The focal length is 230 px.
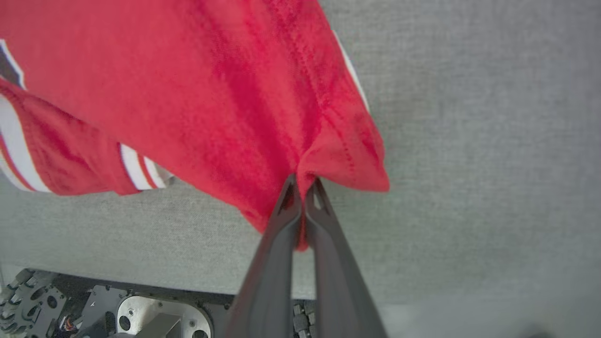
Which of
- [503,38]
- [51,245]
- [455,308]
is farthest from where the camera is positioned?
[51,245]

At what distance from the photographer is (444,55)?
0.370 ft

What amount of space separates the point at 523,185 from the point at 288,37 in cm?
14.2

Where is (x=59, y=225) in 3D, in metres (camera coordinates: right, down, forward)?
(-0.167, 0.041, 0.153)

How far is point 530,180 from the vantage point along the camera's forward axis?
116mm

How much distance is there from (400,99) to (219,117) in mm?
90

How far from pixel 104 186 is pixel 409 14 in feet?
0.638

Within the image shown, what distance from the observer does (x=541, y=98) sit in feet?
0.362

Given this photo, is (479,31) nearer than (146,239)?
Yes

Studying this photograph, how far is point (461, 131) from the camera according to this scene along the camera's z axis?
0.116 meters

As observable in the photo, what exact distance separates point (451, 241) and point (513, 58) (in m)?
0.099

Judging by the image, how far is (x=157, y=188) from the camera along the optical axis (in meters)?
0.132

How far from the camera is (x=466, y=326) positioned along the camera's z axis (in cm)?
13.5

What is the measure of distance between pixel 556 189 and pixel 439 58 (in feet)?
0.308

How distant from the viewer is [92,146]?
124mm

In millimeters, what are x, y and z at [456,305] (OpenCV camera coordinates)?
(94, 83, 133)

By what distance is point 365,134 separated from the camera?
109 millimetres

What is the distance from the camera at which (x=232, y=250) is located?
0.141 meters

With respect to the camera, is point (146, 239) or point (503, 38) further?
point (146, 239)

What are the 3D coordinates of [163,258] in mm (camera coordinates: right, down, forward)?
(-89, 60, 148)

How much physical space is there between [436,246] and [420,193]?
0.032 meters

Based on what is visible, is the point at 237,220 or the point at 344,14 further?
the point at 237,220

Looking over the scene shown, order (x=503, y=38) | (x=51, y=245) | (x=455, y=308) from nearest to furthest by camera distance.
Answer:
1. (x=503, y=38)
2. (x=455, y=308)
3. (x=51, y=245)
